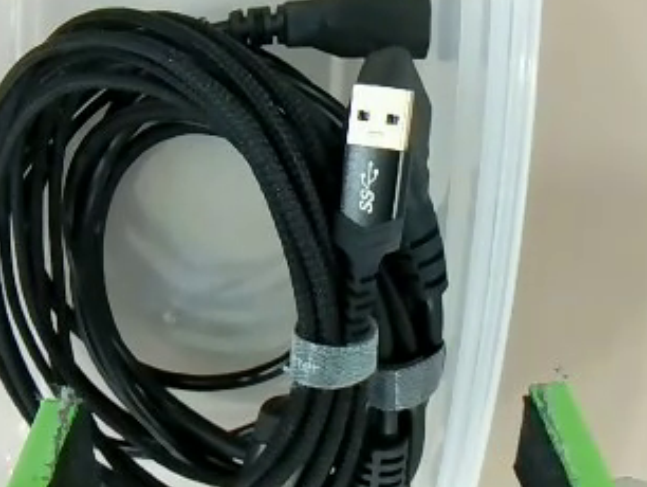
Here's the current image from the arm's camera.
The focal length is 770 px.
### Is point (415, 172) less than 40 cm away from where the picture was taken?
yep

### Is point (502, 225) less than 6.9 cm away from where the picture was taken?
nope

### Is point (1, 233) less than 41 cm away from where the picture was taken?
yep

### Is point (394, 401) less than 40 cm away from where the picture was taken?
yep

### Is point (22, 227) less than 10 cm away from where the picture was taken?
nope

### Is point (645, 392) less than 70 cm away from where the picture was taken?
yep

